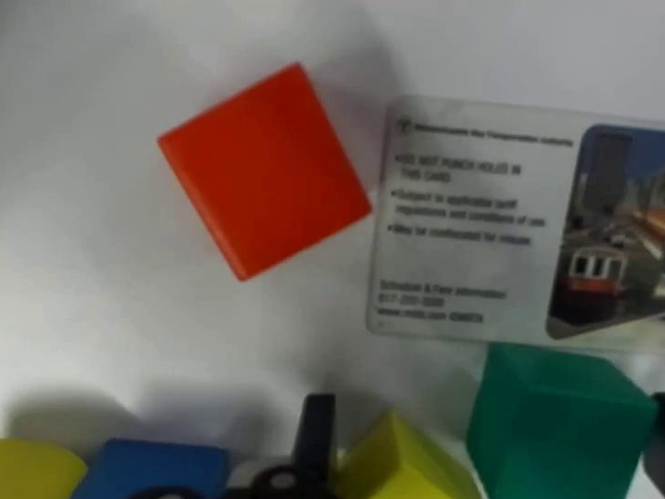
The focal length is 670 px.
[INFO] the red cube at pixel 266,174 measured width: 0.028 meters
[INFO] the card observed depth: 0.154 meters
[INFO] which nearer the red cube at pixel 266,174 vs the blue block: the red cube
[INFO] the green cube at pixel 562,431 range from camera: 0.140 meters
